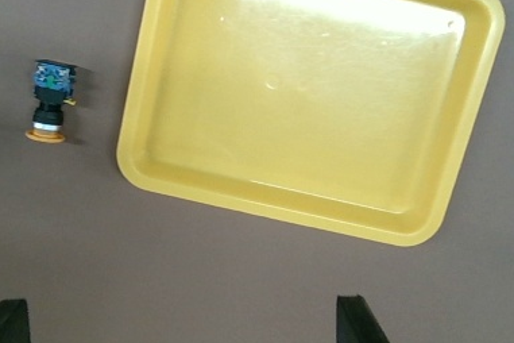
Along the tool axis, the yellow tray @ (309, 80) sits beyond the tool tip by 14.5 inches.
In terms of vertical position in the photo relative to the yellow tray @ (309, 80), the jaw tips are further down.
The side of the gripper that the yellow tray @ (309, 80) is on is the right.
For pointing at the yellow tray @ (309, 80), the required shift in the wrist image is up.
